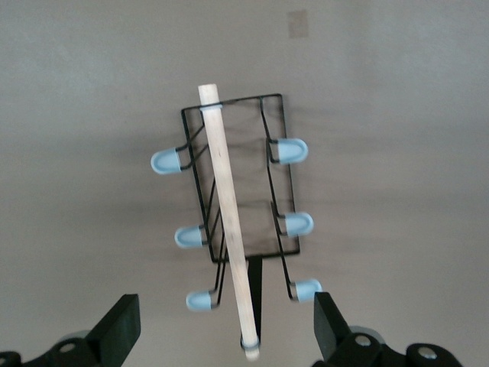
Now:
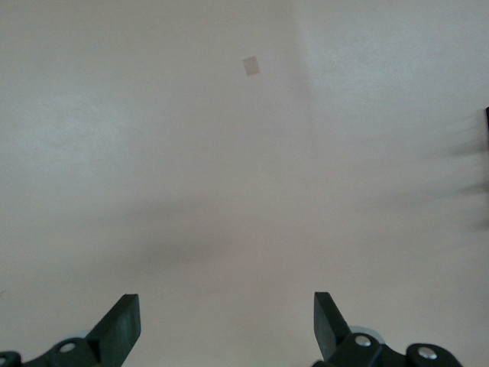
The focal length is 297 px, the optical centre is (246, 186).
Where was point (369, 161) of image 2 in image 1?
[430, 187]
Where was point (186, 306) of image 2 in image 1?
[161, 322]
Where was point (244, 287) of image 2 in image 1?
[235, 312]
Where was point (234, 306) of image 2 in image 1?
[219, 331]
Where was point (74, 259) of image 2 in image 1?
[23, 248]
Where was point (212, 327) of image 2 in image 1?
[190, 350]
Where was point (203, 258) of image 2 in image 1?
[190, 272]
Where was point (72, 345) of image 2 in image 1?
on the gripper
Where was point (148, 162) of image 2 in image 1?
[131, 139]
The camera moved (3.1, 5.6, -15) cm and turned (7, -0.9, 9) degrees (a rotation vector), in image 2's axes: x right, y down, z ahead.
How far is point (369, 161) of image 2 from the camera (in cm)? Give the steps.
Same point in image 1: (430, 187)
Lens distortion: small
Without the rotation = (430, 187) rotated by (-7, 0.9, -9) degrees = (438, 194)
Disparity in x = 438 − 369 = 69 px
Pixels from centre = 438 − 246 = 192 px
Depth = (focal length × move right − pixels from centre × move ahead) ÷ disparity = (297 × 3.1 − 192 × (-15)) ÷ 69 = (920.7 − (-2880)) ÷ 69 = 3800.7 ÷ 69 = 55.1 cm
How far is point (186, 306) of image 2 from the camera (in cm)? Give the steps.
Same point in image 1: (161, 322)
Lens distortion: small
Without the rotation = (161, 322) rotated by (-7, 0.9, -9) degrees = (187, 380)
Disparity in y = 380 − 306 = 74 px
Pixels from centre = 380 − 186 = 194 px
Depth = (focal length × move down − pixels from centre × move ahead) ÷ disparity = (297 × 5.6 − 194 × (-15)) ÷ 74 = (1663.2 − (-2910)) ÷ 74 = 4573.2 ÷ 74 = 61.8 cm
